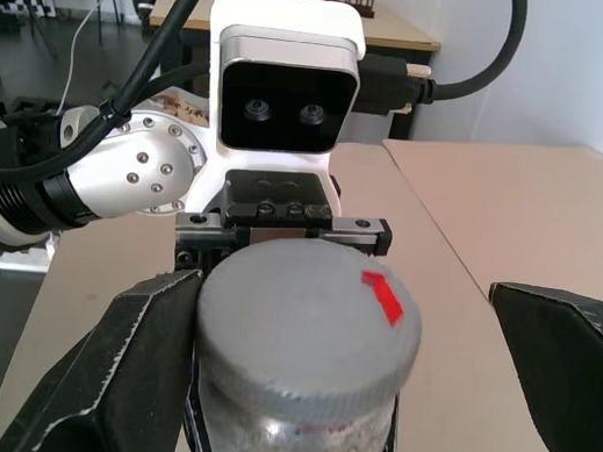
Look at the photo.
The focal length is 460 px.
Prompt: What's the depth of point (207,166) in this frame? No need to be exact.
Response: 17 centimeters

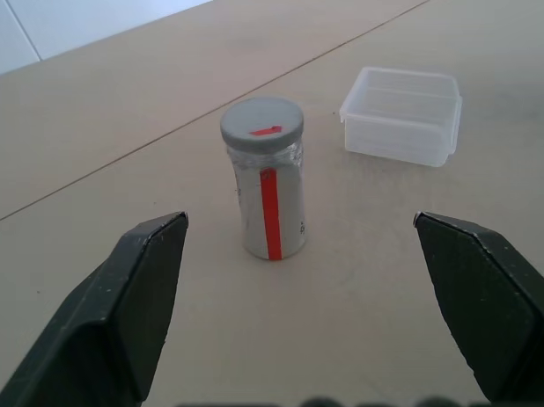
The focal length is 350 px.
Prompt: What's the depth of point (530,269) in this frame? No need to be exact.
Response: 7 centimeters

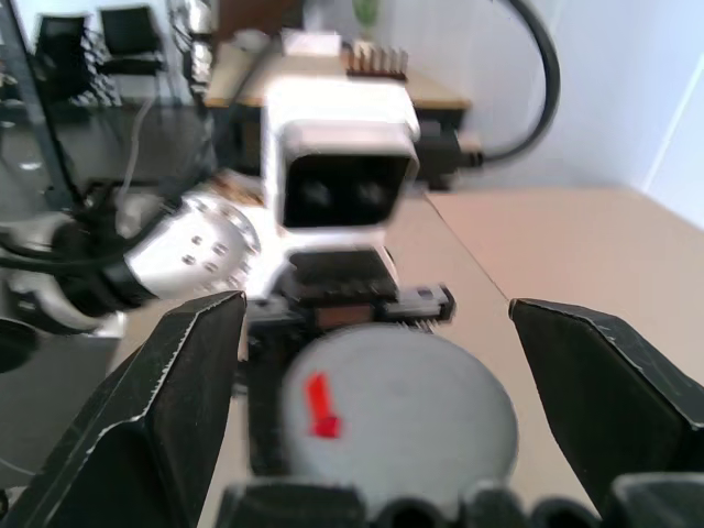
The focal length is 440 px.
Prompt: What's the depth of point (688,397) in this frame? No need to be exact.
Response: 6 centimeters

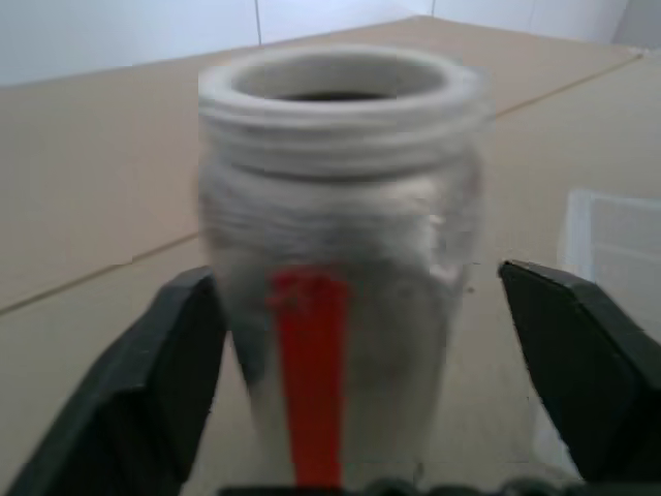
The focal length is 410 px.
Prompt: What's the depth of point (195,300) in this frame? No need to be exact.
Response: 8 centimeters

